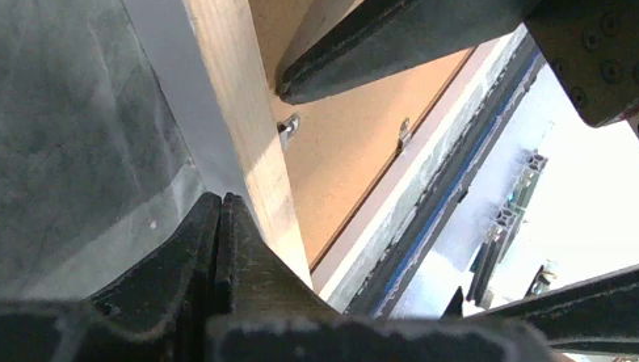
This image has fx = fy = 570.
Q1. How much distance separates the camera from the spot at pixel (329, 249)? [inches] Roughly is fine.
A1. 10 in

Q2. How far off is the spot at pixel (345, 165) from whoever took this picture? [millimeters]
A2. 230 mm

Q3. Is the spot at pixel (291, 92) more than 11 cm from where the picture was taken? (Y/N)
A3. Y

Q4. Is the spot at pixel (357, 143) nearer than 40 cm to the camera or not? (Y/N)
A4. Y

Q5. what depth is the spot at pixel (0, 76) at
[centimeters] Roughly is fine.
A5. 9 cm

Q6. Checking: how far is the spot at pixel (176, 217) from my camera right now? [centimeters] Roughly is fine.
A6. 16 cm

